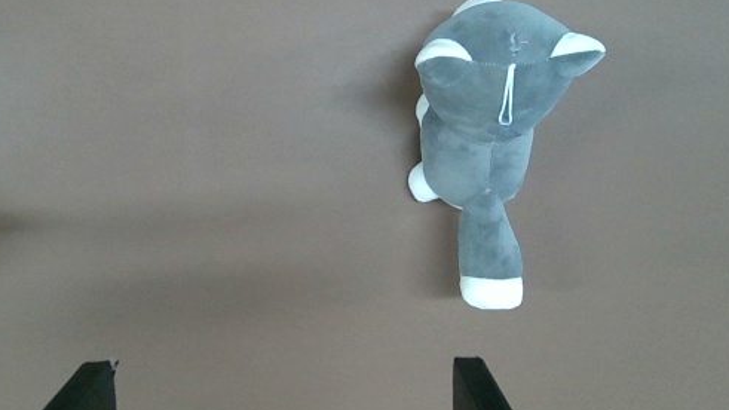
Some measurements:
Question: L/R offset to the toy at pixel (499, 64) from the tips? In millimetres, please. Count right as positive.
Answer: +144

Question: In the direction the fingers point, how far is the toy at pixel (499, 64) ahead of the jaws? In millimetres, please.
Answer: 271

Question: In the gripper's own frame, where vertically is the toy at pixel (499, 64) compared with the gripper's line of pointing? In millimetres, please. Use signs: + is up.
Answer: +99

